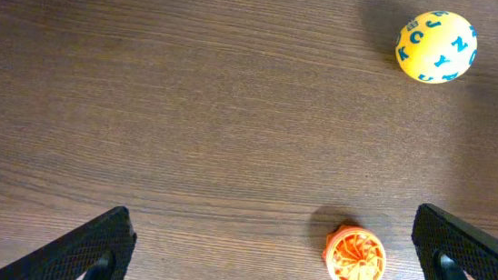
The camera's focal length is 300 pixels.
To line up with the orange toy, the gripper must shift right.
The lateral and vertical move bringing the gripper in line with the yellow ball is 0.134 m to the right and 0.015 m up.
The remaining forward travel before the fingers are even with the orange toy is 0.100 m.
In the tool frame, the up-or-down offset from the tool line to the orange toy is 0.142 m down.
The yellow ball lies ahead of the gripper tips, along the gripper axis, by 0.176 m.
